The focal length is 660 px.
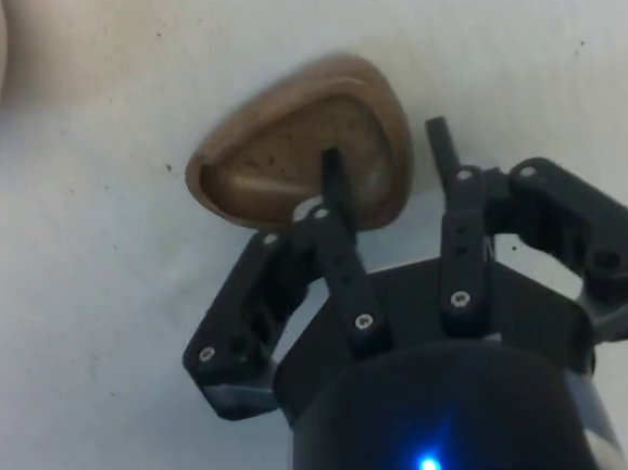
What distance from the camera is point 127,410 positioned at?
398mm

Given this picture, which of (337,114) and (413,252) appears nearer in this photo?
(337,114)

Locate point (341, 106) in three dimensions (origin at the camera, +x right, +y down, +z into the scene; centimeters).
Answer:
(1.1, -5.2, 27.1)

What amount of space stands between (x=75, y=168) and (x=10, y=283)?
8.4cm

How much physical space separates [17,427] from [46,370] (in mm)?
61

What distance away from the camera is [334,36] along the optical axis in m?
0.26

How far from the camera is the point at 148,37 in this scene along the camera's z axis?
0.26m

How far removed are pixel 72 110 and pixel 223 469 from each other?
26.1 cm

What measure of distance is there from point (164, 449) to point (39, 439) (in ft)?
0.26

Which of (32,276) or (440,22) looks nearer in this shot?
(440,22)

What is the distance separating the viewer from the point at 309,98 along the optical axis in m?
0.26

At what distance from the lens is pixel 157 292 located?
34.1cm

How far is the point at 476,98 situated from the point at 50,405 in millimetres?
302

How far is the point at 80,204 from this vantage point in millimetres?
310

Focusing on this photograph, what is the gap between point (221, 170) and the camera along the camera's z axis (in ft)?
0.91

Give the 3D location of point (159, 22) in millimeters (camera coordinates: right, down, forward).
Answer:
(-60, -82, 259)

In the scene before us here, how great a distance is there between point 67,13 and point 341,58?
4.20 inches

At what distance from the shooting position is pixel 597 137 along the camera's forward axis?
28.5 centimetres

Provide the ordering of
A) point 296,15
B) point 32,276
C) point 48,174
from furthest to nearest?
point 32,276, point 48,174, point 296,15

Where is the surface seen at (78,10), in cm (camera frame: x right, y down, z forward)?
(-9.0, -8.6, 25.7)

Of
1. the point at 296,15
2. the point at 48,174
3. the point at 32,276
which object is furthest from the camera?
the point at 32,276

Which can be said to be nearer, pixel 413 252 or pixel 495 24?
pixel 495 24

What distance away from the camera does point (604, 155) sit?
0.29 meters
